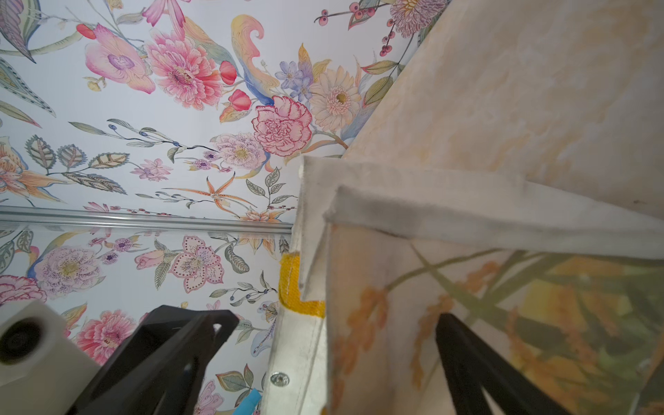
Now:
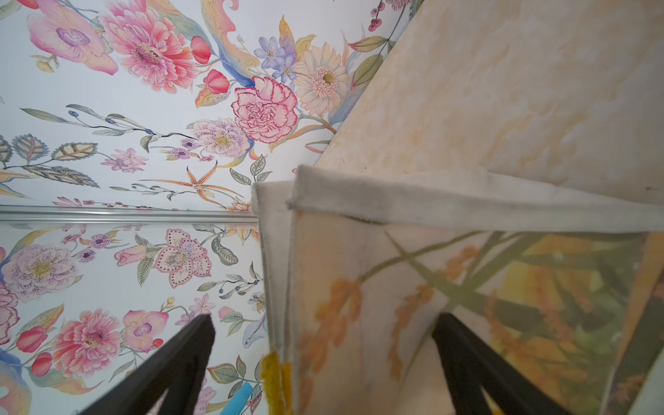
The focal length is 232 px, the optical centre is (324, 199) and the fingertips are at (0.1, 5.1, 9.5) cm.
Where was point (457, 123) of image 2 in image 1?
[462, 141]
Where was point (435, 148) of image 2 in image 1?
[441, 163]
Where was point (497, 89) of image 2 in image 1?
[498, 110]
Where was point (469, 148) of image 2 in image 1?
[473, 164]
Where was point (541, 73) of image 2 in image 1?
[537, 96]
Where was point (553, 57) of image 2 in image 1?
[547, 83]
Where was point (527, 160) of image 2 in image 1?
[527, 175]
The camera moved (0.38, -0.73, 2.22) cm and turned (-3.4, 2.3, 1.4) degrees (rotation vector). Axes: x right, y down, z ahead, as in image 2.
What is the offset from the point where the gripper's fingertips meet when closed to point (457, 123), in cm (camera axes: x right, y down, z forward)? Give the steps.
In image 1: (462, 141)
Lens distortion: small
Corrected for the turn = (462, 141) rotated by (3.4, -2.3, -1.4) degrees = (450, 124)
Shift in x = 450 - 457 = -7 px, too small to triangulate
Estimated depth ~ 26.6 cm
Right of the camera ~ 15.3 cm
Down from the camera ~ -8.0 cm
Offset = (right, down, depth) - fingertips = (15.3, -8.0, 26.6) - (0.1, 5.1, 9.5) = (15.2, -13.1, 17.1) cm
Between the fingers? no
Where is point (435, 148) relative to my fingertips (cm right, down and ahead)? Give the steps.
In image 1: (441, 163)
Lens distortion: small
Corrected for the turn = (441, 163) rotated by (3.4, -2.3, -1.4) degrees = (430, 147)
Shift in x = 430 - 435 = -5 px, too small to triangulate
Estimated depth ~ 29.0 cm
Right of the camera ~ 13.9 cm
Down from the camera ~ -5.9 cm
Offset = (right, down, depth) - fingertips = (13.9, -5.9, 29.0) - (0.1, 5.1, 9.5) = (13.8, -11.0, 19.5) cm
Between the fingers? no
